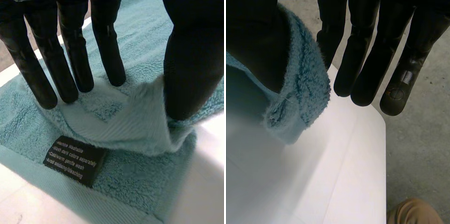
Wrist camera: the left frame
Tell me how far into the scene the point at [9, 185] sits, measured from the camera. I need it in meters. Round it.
0.15 meters

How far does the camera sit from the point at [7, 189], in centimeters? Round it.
15 centimeters

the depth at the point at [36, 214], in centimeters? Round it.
12 centimeters

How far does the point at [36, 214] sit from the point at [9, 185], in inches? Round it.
2 inches

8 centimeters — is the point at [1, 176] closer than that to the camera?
no

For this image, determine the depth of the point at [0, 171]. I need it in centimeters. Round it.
17 centimeters

